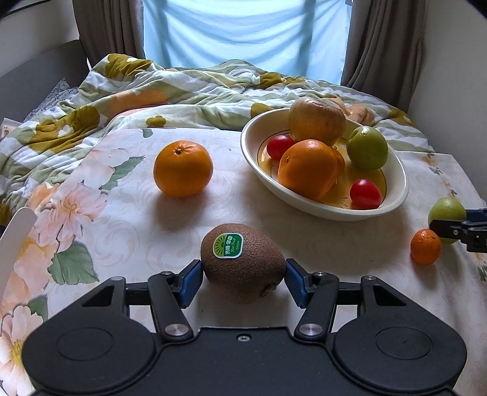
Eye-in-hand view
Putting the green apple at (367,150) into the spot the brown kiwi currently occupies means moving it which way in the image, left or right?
left

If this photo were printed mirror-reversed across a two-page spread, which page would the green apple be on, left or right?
left

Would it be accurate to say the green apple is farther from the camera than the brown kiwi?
yes

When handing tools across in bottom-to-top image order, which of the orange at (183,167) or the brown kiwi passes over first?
the brown kiwi

